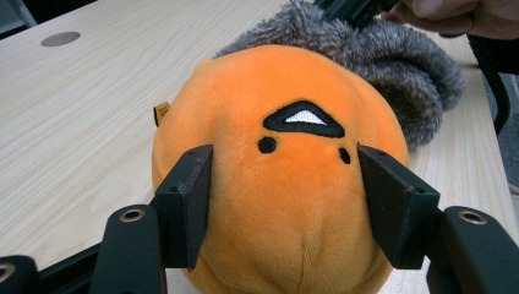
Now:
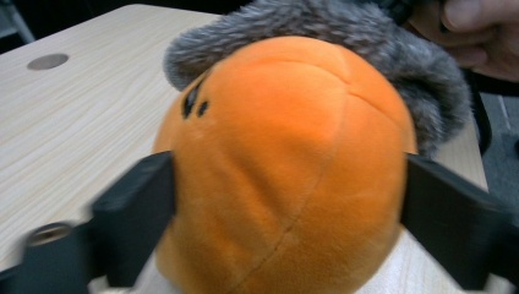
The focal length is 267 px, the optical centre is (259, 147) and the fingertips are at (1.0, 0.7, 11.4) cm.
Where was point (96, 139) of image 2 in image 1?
[112, 104]
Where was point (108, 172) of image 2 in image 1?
[125, 132]
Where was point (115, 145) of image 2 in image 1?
[131, 108]
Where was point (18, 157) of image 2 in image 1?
[40, 122]
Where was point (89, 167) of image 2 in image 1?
[108, 128]
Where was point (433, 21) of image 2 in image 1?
out of view
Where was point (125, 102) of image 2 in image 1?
[138, 71]
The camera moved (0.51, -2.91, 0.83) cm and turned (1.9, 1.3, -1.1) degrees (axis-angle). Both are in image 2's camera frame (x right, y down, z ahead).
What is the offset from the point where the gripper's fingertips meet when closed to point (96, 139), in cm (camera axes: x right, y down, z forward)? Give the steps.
In image 1: (112, 104)
Lens distortion: small
Corrected for the turn = (112, 104) rotated by (-1.9, -1.3, 1.1) degrees = (106, 110)
Parallax in y = 110 - 139 = -29 px
Pixels from centre = 110 - 147 = -37 px
Depth = (focal length * move down - pixels from centre * move ahead) / parallax = (267 * (-2.91) - (-37) * 0.83) / (-29) = (-776.97 - (-30.71)) / (-29) = -746.26 / (-29) = 25.7 cm
Right of the camera ~ -15.9 cm
Down from the camera ~ -0.8 cm
Offset = (right, down, depth) - fingertips = (-15.9, -0.8, 25.7) - (1.0, 0.7, 11.4) = (-16.9, -1.5, 14.3) cm
Would the fingertips close on that exact spot? no
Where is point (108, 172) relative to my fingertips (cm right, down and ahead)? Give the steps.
In image 1: (125, 132)
Lens distortion: small
Corrected for the turn = (125, 132) rotated by (-1.9, -1.3, 1.1) degrees = (118, 138)
Parallax in y = 138 - 172 = -34 px
Pixels from centre = 138 - 147 = -9 px
Depth = (focal length * move down - pixels from centre * move ahead) / parallax = (267 * (-2.91) - (-9) * 0.83) / (-34) = (-776.97 - (-7.47)) / (-34) = -769.5 / (-34) = 22.6 cm
Right of the camera = (x - centre x) * depth / focal length = (108 - 259) * 22.6 / 267 = -12.8 cm
Down from the camera = (y - centre y) * depth / focal length = (172 - 147) * 22.6 / 267 = 2.1 cm
Offset = (right, down, depth) - fingertips = (-12.8, 2.1, 22.6) - (1.0, 0.7, 11.4) = (-13.8, 1.4, 11.2) cm
Would the fingertips close on that exact spot? no
